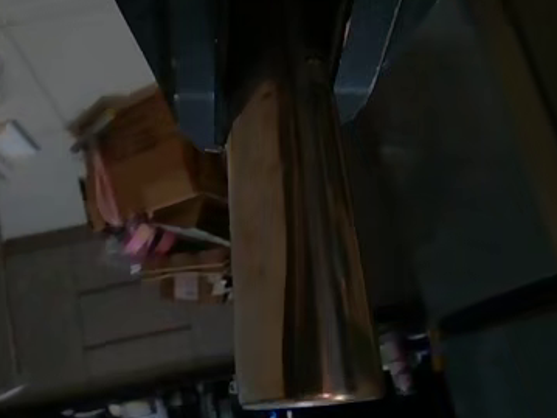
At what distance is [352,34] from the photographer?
0.254 ft

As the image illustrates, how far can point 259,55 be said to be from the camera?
3.01 inches

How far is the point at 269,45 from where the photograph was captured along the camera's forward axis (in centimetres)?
7.6

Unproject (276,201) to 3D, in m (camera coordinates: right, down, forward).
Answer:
(0.000, -0.001, 0.072)

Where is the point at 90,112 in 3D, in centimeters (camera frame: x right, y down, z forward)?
(-47.2, -24.3, 149.4)

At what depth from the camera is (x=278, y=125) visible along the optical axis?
7.3 cm

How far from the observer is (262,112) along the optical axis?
75 millimetres

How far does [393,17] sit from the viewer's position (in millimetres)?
76

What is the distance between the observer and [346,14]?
0.247 ft

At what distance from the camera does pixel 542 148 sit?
70.1 centimetres

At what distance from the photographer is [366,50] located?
3.13 inches
